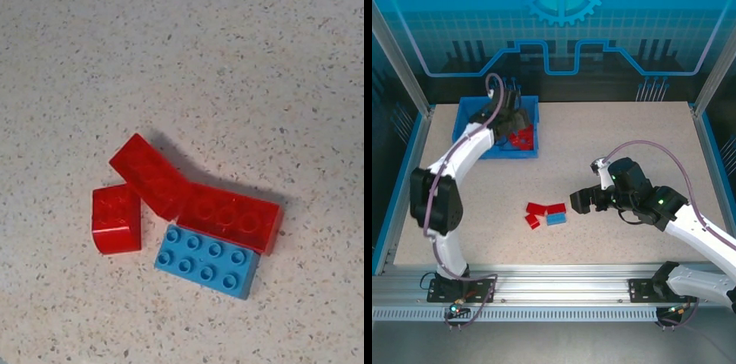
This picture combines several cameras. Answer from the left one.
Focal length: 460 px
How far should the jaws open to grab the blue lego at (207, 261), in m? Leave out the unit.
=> 0.031
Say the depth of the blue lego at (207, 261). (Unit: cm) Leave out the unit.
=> 30.0
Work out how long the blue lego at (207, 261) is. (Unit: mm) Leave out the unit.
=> 65
